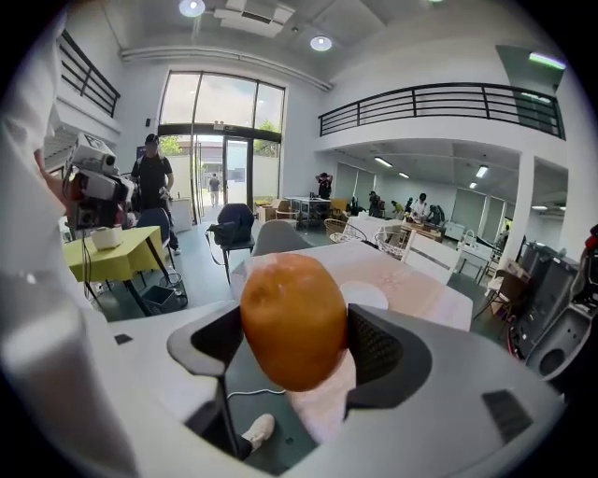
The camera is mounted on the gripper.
Let me know how far beyond the surface at column 178, row 237 the surface at column 284, row 158 sits along the viewing direction. I need it in meters. Round it. Format: JSON
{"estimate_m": 1.4}
What's the straight distance from the surface at column 178, row 237 over to the surface at column 284, row 158 (meters)? Round it. Format: JSON
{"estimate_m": 3.5}
Is the surface at column 312, row 205 less than 2 m out from the lens? Format: JSON
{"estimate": false}
Please tell me whether the surface at column 356, row 188 or the surface at column 266, row 161 is farther from the camera. Format: JSON
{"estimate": "surface at column 356, row 188"}
Determine whether the surface at column 251, row 156 is located at a distance greater than 8 m from the camera. Format: JSON
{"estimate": false}
